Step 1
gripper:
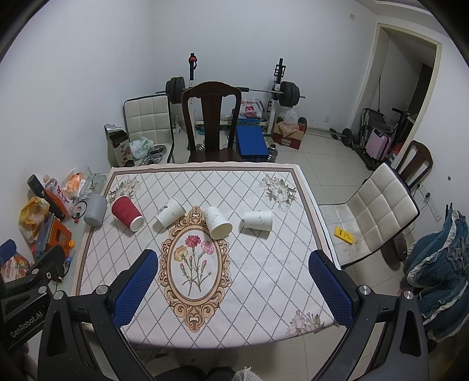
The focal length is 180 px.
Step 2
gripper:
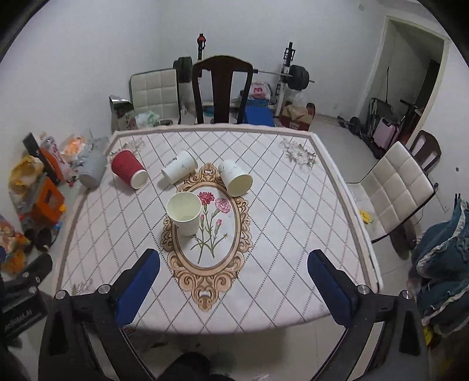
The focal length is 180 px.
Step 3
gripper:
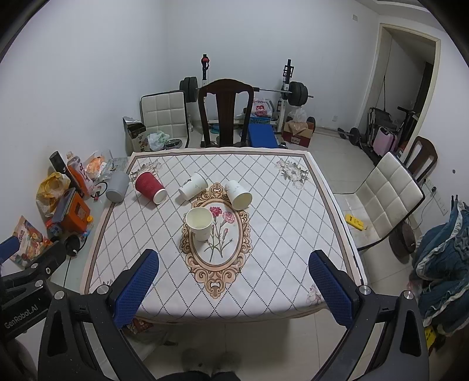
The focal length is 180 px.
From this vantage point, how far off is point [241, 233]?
Roughly 543 mm.
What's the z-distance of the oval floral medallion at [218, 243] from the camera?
Maybe 518 mm.
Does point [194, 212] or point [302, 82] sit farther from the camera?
Point [302, 82] is the farther one.
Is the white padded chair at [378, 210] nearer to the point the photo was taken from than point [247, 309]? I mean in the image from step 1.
No
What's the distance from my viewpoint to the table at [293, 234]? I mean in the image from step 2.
423 mm.
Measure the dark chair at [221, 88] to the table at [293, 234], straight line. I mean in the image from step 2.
roughly 1092 mm
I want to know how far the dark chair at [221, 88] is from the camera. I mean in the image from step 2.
1069 mm from the camera.
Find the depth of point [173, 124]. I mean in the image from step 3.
Roughly 1387 mm.
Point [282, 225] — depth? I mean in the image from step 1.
601 mm, roughly.
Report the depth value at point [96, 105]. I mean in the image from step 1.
I'd say 769 mm.
